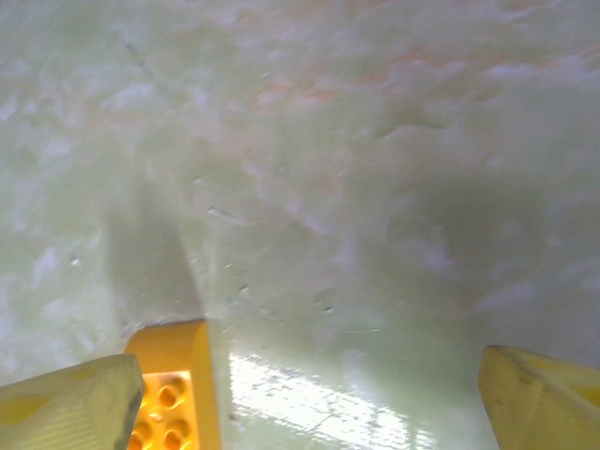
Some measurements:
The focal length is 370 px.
the spot at pixel (146, 262) depth value ... 6.6 inches
the spot at pixel (248, 417) vs the spot at pixel (4, 292) nearer ... the spot at pixel (248, 417)
depth reading for the spot at pixel (204, 218) ... 6.5 inches
the spot at pixel (4, 292) ↔ the spot at pixel (39, 98) distance ... 4.0 inches
the spot at pixel (420, 89) depth from viewpoint ... 5.9 inches
the spot at pixel (39, 98) distance from viewpoint ... 7.3 inches
